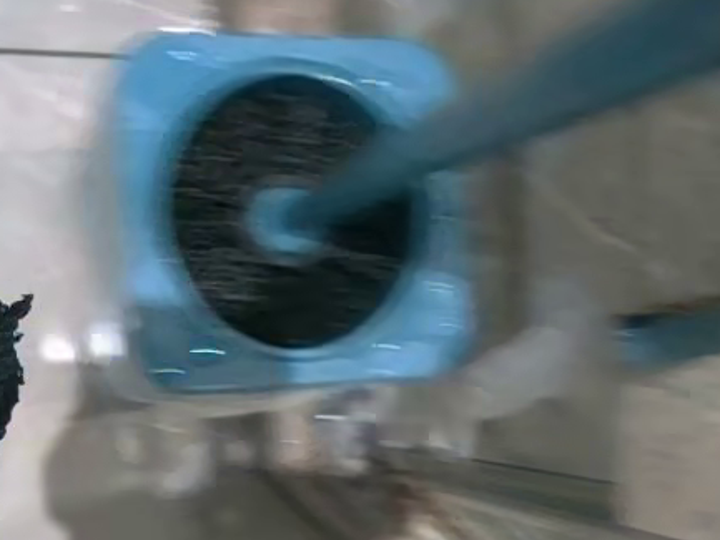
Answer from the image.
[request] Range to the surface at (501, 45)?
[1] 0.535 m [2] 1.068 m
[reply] [1] 0.535 m
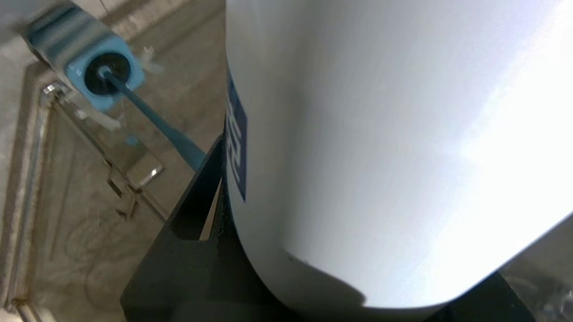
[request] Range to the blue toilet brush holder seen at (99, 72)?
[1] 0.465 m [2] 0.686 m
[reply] [1] 0.465 m
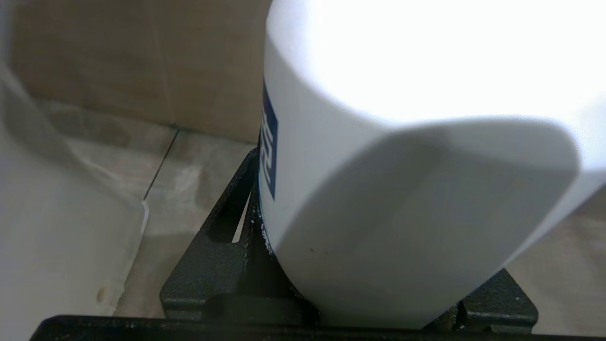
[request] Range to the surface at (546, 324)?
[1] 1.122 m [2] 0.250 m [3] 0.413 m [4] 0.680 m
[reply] [3] 0.413 m
